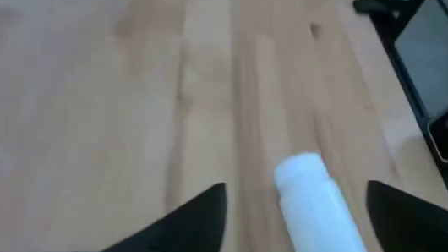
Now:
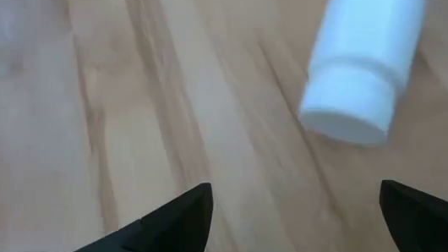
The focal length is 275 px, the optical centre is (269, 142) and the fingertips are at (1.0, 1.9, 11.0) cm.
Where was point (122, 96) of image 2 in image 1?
[210, 101]
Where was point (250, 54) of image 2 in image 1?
[306, 119]
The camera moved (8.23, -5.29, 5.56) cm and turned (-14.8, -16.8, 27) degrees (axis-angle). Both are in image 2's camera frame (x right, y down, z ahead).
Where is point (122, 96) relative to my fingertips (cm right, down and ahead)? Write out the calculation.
Same point in image 1: (210, 101)
Lens distortion: small
Without the rotation = (210, 101) rotated by (14.8, 16.8, -27) degrees = (258, 43)
Shift in x = 258 - 122 = 136 px
Pixels from centre = 258 - 269 = -11 px
Depth = (focal length × move right - pixels from centre × move ahead) / shift = (275 × 8.23 - (-11) × 5.56) / 136 = (2263.25 - (-61.16)) / 136 = 2324.41 / 136 = 17.1 cm
Right of the camera = (x - centre x) × depth / focal length = (122 - 269) × 17.1 / 275 = -9.1 cm
Down from the camera = (y - centre y) × depth / focal length = (96 - 142) × 17.1 / 275 = -2.9 cm
From the fingertips = (right, down, depth) - fingertips = (-9.1, -2.9, 17.1) - (1.0, 1.9, 11.0) = (-10.1, -4.8, 6.1) cm
Between the fingers? no
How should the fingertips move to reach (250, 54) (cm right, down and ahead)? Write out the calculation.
Same point in image 1: (306, 119)
Lens distortion: small
Without the rotation = (306, 119) rotated by (14.8, 16.8, -27) degrees = (361, 4)
Shift in x = 361 - 250 = 111 px
Pixels from centre = 361 - 269 = 92 px
Depth = (focal length × move right - pixels from centre × move ahead) / shift = (275 × 8.23 - 92 × 5.56) / 111 = (2263.25 - 511.52) / 111 = 1751.73 / 111 = 15.8 cm
Right of the camera = (x - centre x) × depth / focal length = (250 - 269) × 15.8 / 275 = -1.1 cm
Down from the camera = (y - centre y) × depth / focal length = (54 - 142) × 15.8 / 275 = -5.1 cm
From the fingertips = (right, down, depth) - fingertips = (-1.1, -5.1, 15.8) - (1.0, 1.9, 11.0) = (-2.1, -7.0, 4.8) cm
Between the fingers? no
